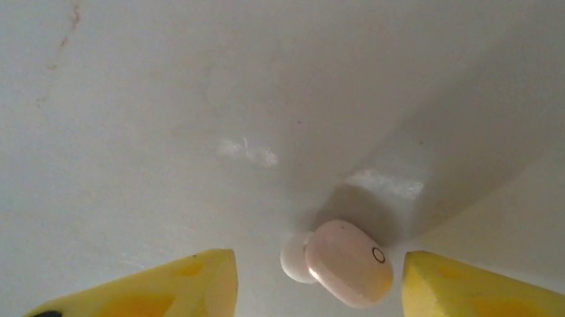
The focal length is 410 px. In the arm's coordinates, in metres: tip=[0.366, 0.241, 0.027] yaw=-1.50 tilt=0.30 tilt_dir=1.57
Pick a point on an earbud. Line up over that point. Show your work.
Earbud: at (338, 255)
Where the gripper would land: (322, 263)
Offset right in the picture ≈ 0.003 m
Offset up in the picture ≈ 0.002 m
Picture right, in the arm's axes = (cos(yaw), sin(yaw)) = (cos(-1.50), sin(-1.50)) = (0.071, -0.997)
Picture up, in the arm's axes = (-sin(yaw), cos(yaw)) = (0.997, 0.071)
Move = offset right × picture right + offset up × picture up = 0.003 × (0.071, -0.997) + 0.002 × (0.997, 0.071) = (0.002, -0.003) m
Target = tip + move = (0.366, 0.241) + (0.002, -0.003) = (0.368, 0.238) m
Distance to move = √(0.002² + (-0.003)²) = 0.004 m
Lined up before the move (within 0.02 m)? 0.004 < 0.02, so yes
